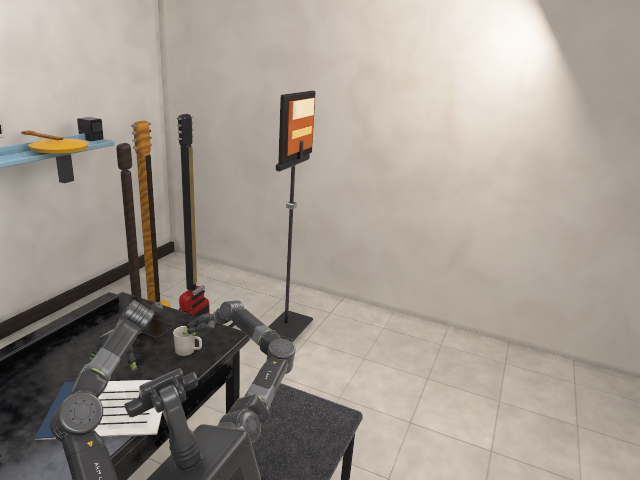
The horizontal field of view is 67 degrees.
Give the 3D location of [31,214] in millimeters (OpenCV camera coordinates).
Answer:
(-2003, -177, 3388)

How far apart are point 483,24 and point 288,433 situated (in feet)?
8.84

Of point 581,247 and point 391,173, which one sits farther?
point 391,173

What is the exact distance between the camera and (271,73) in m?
3.81

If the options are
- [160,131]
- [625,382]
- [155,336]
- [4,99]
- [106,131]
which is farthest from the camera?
[160,131]

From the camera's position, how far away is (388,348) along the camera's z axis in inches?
139.31

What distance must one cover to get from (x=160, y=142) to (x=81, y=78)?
96.9 cm

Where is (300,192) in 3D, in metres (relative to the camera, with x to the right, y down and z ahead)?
(-0.162, -0.394, 4.047)

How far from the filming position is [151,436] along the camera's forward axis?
1.76m

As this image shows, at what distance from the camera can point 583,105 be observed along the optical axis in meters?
3.02

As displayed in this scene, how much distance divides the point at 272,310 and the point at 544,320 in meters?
2.05

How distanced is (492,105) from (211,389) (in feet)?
8.20

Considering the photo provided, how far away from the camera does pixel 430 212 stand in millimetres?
3643

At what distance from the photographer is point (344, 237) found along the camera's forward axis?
401.2 centimetres

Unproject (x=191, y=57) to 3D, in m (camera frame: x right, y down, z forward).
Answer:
(-1.070, -1.520, 4.064)

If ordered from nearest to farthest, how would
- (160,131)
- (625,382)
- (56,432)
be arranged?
1. (56,432)
2. (625,382)
3. (160,131)

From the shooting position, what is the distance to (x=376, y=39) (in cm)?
340.4

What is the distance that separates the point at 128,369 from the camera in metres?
1.93

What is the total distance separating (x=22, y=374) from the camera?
6.100ft

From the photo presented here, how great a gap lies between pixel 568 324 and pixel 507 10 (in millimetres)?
2168

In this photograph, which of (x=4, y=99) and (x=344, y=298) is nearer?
(x=4, y=99)

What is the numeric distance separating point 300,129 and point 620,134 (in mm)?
1970

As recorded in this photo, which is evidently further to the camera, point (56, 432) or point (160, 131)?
point (160, 131)
